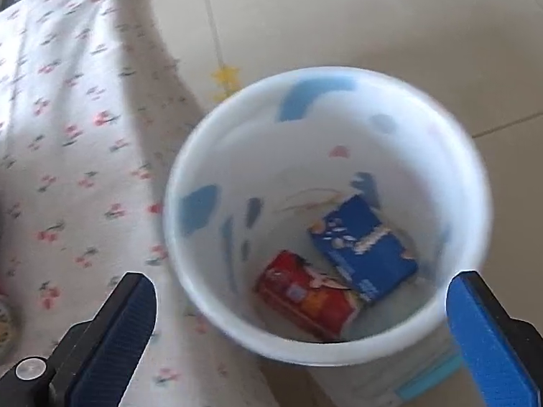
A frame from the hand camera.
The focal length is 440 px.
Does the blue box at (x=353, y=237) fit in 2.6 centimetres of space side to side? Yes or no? no
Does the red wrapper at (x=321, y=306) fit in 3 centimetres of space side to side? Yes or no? no
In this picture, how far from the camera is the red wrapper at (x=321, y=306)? 33.6 centimetres
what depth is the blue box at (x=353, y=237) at 39.2 centimetres
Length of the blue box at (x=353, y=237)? 9.0 centimetres
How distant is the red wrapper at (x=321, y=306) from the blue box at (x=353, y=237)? 7.8 centimetres
